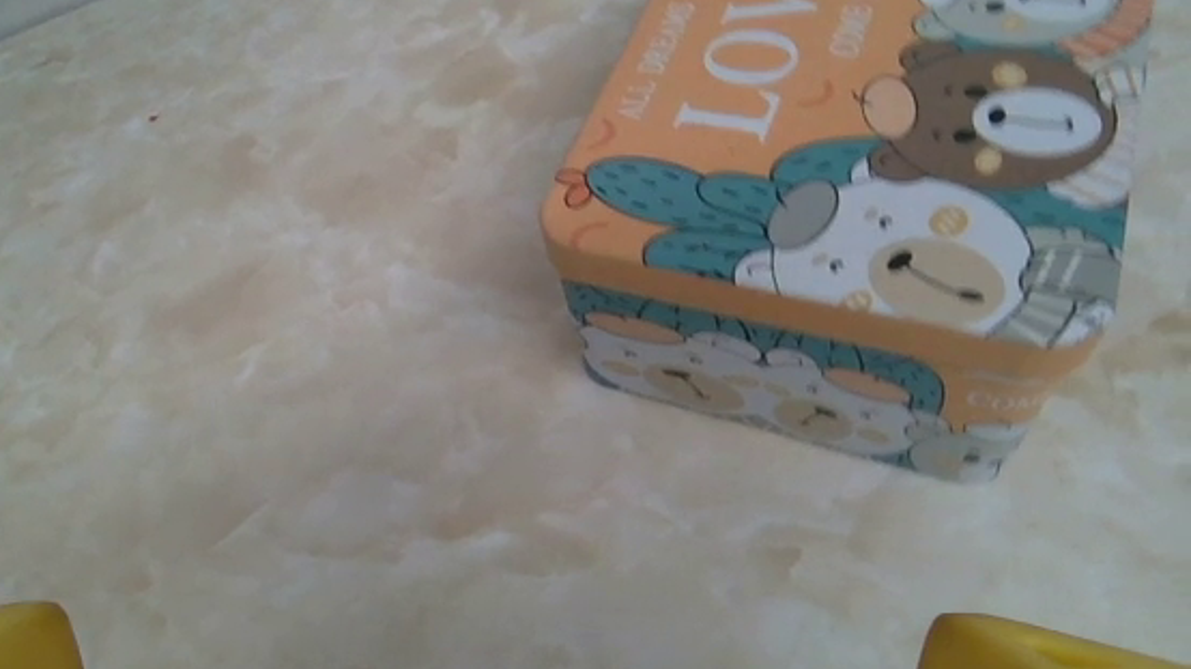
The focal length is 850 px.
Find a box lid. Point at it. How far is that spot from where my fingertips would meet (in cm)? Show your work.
Where the fingertips would meet: at (496, 653), depth ~ 9.4 cm
Box lid: at (858, 127), depth ~ 21.1 cm
Ahead = object depth - fingertip depth = 21.1 - 9.4 = 11.7 cm
Right of the fingertips ~ 9.2 cm
Down from the fingertips ~ -8.9 cm
Total distance = sqrt(ahead**2 + right**2 + down**2) = sqrt(11.7**2 + 9.2**2 + (-8.9)**2) = 17.3 cm
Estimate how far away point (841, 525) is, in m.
0.230
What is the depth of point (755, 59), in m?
0.234
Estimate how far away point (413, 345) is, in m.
0.299
